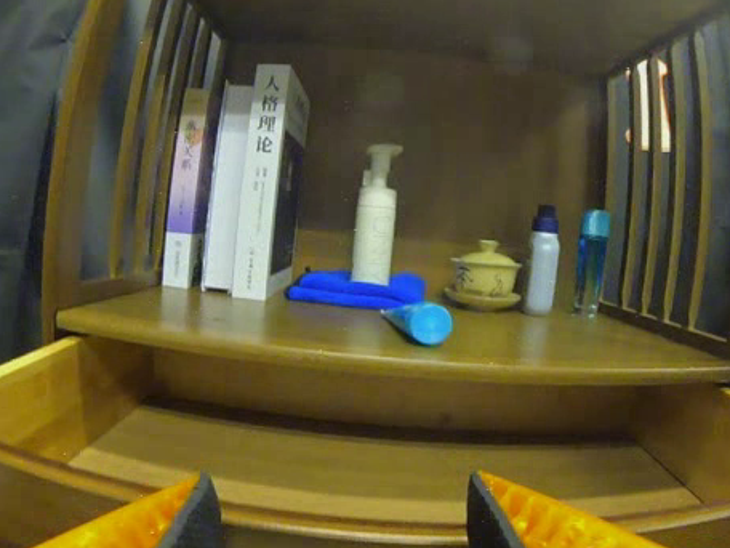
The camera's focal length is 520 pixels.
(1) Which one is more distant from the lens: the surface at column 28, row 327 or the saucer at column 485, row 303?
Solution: surface at column 28, row 327
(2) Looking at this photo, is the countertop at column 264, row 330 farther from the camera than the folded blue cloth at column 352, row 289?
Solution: no
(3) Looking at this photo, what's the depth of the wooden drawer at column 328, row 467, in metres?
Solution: 0.373
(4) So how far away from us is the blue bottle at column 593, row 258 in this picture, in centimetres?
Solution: 57.7
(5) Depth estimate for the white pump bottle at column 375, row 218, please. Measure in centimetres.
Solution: 56.3
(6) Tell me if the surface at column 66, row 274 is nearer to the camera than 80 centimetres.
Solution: yes
